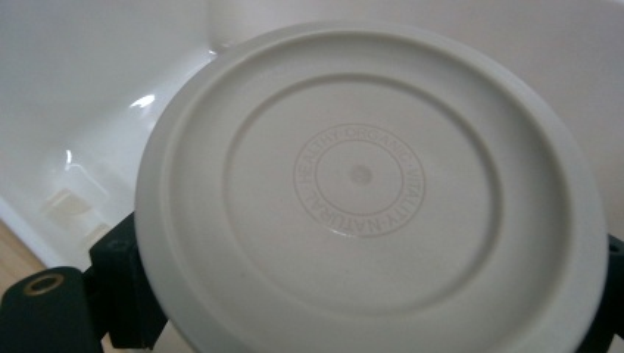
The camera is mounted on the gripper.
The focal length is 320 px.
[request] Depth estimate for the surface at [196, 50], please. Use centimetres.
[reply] 18.8
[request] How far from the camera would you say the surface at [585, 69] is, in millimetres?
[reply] 102
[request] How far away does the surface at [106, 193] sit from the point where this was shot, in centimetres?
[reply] 14.7
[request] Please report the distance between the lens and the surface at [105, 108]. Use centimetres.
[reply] 16.0
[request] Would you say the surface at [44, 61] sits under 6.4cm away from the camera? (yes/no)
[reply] no
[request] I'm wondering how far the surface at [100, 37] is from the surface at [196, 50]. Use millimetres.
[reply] 54
